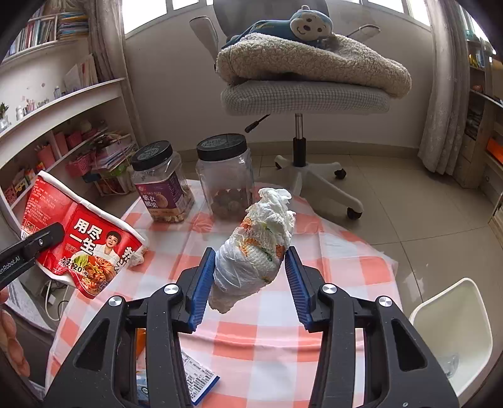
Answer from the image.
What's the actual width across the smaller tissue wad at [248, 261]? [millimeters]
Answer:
Somewhere near 35 mm.
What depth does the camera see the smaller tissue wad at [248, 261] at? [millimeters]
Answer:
Its depth is about 105 mm.
